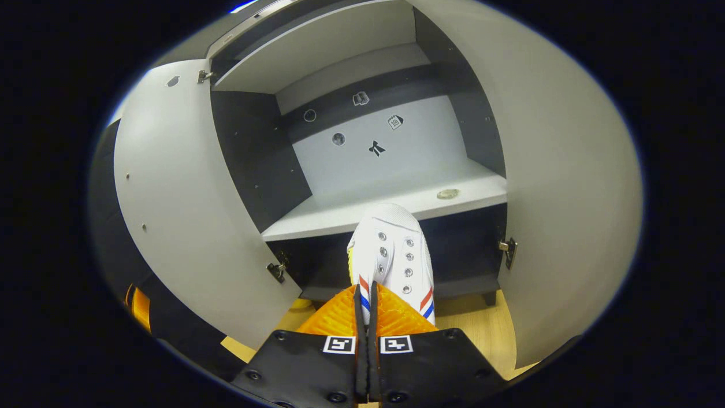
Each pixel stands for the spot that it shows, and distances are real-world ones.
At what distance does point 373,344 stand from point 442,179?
13.68 inches

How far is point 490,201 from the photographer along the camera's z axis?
0.670 ft

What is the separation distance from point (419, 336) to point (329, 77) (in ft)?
1.94

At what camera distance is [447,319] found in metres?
0.30

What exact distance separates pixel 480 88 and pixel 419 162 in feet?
0.97

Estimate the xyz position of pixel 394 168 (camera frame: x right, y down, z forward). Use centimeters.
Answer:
(8.7, -10.8, 48.1)

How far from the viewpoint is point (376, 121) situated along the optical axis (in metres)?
0.43

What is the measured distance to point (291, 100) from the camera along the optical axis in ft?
1.48

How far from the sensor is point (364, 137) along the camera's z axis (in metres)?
0.46

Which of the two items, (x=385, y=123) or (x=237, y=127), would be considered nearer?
(x=237, y=127)

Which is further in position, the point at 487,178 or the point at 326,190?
the point at 326,190

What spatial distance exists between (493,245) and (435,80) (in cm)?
46.5

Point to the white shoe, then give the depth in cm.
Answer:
(391, 249), 15.2 cm

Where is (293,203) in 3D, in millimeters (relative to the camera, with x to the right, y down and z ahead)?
(-191, -3, 482)

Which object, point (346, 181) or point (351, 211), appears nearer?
point (351, 211)

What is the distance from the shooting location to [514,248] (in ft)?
0.58

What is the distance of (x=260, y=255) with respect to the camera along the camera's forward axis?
0.33 m

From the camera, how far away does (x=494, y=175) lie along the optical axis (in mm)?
259
